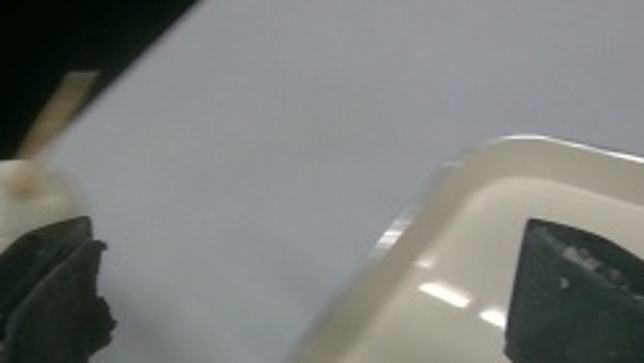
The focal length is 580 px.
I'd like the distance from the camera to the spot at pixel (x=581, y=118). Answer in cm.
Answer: 26.7 cm
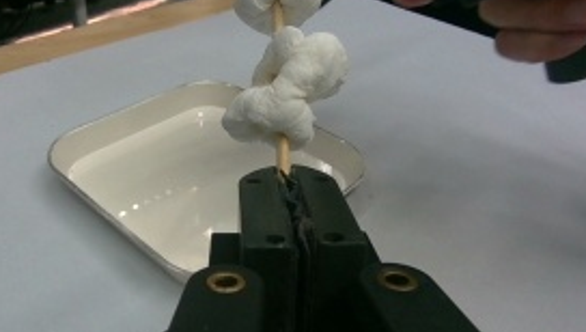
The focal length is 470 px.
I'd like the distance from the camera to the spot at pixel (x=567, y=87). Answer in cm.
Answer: 47.0 cm
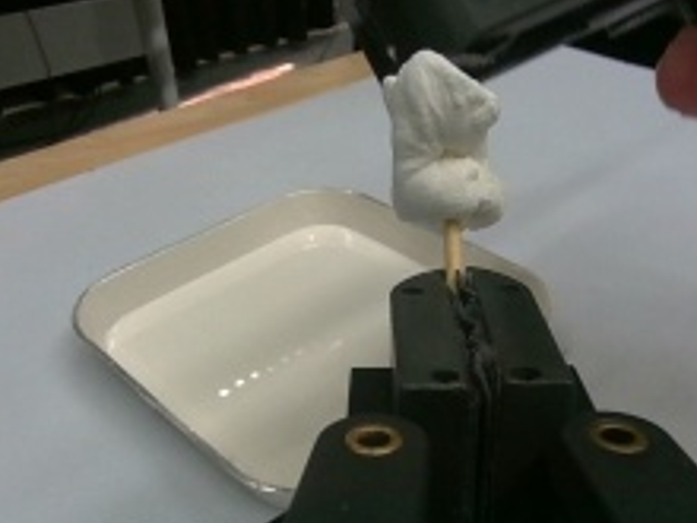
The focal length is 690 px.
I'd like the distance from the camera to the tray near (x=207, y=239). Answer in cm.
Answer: 31.9 cm
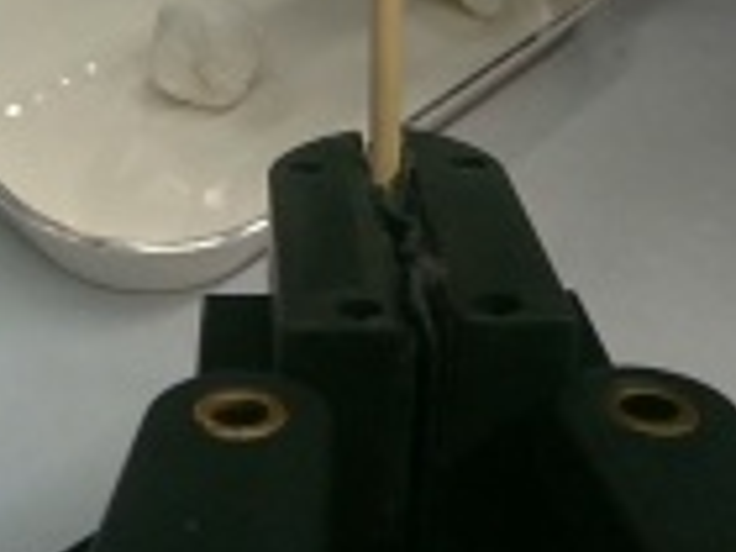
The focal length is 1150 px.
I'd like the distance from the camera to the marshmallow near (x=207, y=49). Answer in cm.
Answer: 22.6 cm
